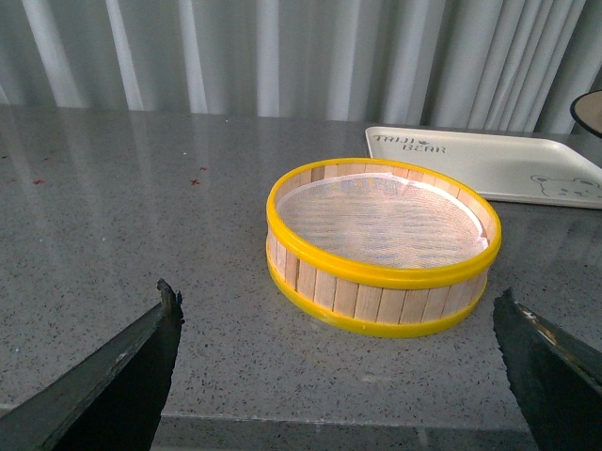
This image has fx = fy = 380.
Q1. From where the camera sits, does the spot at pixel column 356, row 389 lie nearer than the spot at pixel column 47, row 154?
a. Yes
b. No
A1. a

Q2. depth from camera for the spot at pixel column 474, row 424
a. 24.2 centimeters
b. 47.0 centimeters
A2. a

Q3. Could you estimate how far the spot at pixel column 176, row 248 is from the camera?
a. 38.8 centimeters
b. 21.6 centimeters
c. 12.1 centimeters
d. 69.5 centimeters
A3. a

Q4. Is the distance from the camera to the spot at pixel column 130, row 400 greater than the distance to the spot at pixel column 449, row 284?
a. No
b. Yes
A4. a

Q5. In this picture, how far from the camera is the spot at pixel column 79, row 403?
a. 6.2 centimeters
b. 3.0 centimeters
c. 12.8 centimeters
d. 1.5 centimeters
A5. a

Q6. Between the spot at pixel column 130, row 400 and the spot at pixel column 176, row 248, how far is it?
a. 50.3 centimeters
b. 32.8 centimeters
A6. b

